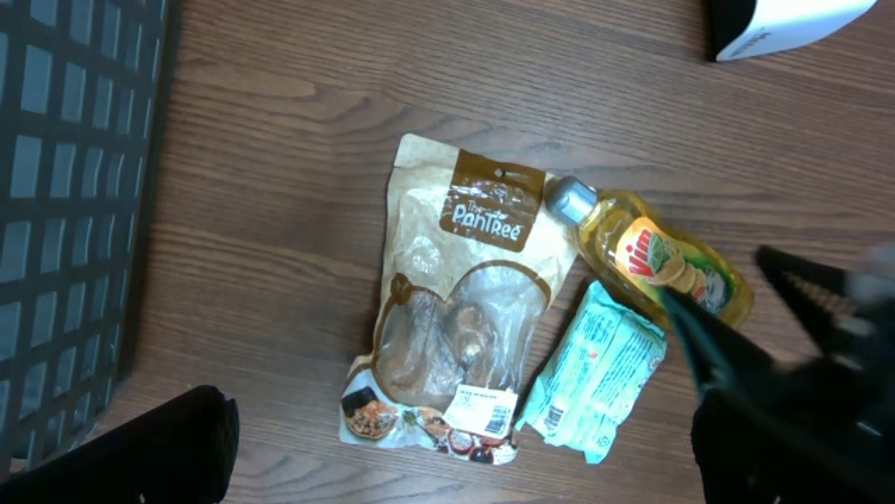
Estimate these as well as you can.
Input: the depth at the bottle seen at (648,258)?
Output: The bottle seen at (648,258) sits about 31.3 cm away.
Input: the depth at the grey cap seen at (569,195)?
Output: The grey cap seen at (569,195) sits about 31.6 cm away.
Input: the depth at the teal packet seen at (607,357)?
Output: The teal packet seen at (607,357) sits about 33.7 cm away.
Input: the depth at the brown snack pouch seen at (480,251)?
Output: The brown snack pouch seen at (480,251) sits about 33.4 cm away.
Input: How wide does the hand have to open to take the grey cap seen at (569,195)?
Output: My estimate is 3.1 cm.
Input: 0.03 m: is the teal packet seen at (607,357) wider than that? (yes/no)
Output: yes
